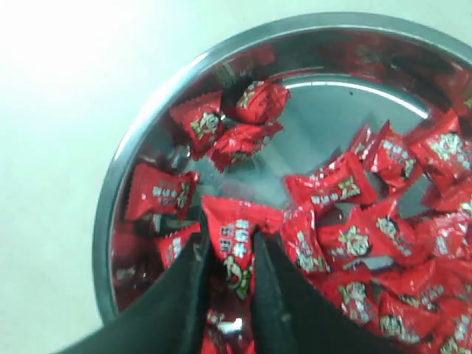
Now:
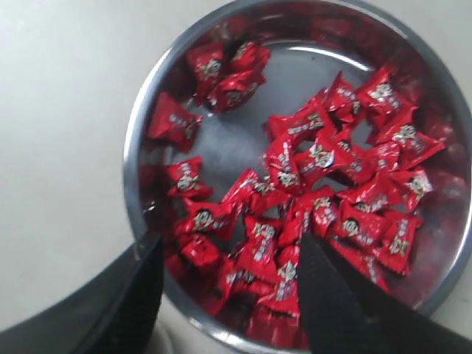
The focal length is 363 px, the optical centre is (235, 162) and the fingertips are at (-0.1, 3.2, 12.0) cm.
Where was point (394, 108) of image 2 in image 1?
[464, 170]
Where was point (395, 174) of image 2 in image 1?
[458, 265]
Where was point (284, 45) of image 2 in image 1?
[311, 79]
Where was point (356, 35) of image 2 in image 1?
[418, 71]
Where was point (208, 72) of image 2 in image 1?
[202, 129]
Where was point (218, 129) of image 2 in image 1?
[220, 192]
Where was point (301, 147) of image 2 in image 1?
[329, 219]
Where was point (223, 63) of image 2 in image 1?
[221, 115]
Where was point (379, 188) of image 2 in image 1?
[434, 279]
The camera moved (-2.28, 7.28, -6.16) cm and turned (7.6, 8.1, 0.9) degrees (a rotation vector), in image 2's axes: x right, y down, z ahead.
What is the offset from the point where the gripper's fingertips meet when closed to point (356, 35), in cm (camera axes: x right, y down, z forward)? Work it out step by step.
Match in image 1: (418, 71)
Lens distortion: small
With the camera's turn undone = (418, 71) rotated by (-7.6, -8.1, -0.9) degrees = (353, 122)
Shift in y = 122 - 35 = 87 px
Pixels from centre = 122 - 162 = -40 px
Depth = (focal length * move down - pixels from centre * move ahead) / shift = (363 * 7.28 - (-40) * (-6.16)) / 87 = (2642.64 - 246.4) / 87 = 2396.24 / 87 = 27.5 cm
Right of the camera = (x - centre x) * depth / focal length = (356 - 235) * 27.5 / 363 = 9.2 cm
Down from the camera = (y - centre y) * depth / focal length = (35 - 162) * 27.5 / 363 = -9.6 cm
From the fingertips = (right, down, depth) - fingertips = (9.2, -9.6, 27.5) - (-0.1, 3.2, 12.0) = (9.3, -12.8, 15.5) cm
If I closed now, would that point be between the fingertips? no
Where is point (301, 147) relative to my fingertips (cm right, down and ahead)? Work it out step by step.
Match in image 1: (329, 219)
Lens distortion: small
With the camera's turn undone = (329, 219) rotated by (-7.6, -8.1, -0.9) degrees = (279, 266)
Shift in y = 266 - 147 = 119 px
Pixels from centre = 266 - 162 = 104 px
Depth = (focal length * move down - pixels from centre * move ahead) / shift = (363 * 7.28 - 104 * (-6.16)) / 119 = (2642.64 - (-640.64)) / 119 = 3283.28 / 119 = 27.6 cm
Right of the camera = (x - centre x) * depth / focal length = (301 - 235) * 27.6 / 363 = 5.0 cm
Down from the camera = (y - centre y) * depth / focal length = (147 - 162) * 27.6 / 363 = -1.1 cm
From the fingertips = (right, down, depth) - fingertips = (5.0, -1.1, 27.6) - (-0.1, 3.2, 12.0) = (5.1, -4.3, 15.6) cm
If I closed now, would that point be between the fingertips? no
